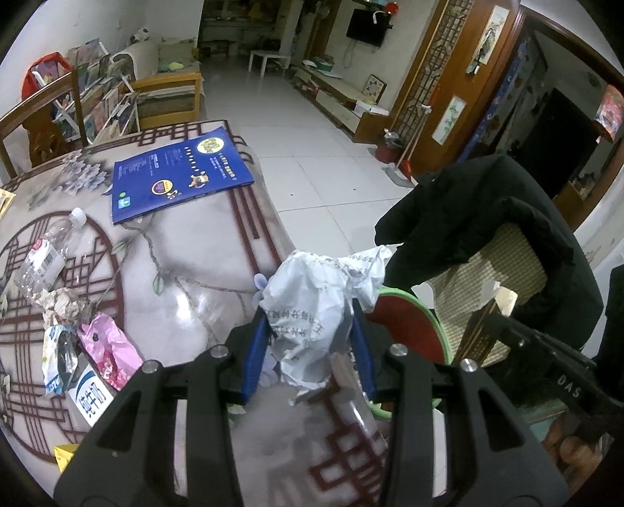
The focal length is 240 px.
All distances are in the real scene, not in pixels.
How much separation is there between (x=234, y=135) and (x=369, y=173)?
5.502ft

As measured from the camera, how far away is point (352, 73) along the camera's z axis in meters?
2.52

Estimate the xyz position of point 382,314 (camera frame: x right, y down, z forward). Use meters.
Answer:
(0.152, 0.147, 0.477)

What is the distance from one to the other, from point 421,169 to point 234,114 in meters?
1.95

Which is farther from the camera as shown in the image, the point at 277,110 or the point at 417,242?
the point at 277,110

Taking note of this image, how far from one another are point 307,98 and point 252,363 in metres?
3.45

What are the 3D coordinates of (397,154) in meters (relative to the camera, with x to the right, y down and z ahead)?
(0.837, -0.875, 2.098)

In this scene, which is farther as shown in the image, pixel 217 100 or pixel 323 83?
pixel 323 83

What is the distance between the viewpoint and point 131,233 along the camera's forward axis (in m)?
0.28

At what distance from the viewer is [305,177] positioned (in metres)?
1.71

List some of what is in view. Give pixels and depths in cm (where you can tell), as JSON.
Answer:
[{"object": "pink wrapper", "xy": [105, 351]}, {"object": "blue booklet", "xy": [179, 176], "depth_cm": 36.4}, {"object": "bin", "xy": [413, 324], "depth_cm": 45.7}, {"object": "empty clear bottle", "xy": [51, 250]}, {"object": "milk carton", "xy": [90, 394]}, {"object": "black coat", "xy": [488, 230], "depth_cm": 39.3}]

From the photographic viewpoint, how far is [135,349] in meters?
0.19

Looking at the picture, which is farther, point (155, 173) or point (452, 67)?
point (452, 67)

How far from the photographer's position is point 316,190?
1.64 meters

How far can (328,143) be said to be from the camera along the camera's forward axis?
2156mm

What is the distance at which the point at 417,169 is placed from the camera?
208.1 centimetres

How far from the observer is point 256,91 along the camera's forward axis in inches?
107.56

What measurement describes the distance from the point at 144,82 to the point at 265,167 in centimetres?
121.1
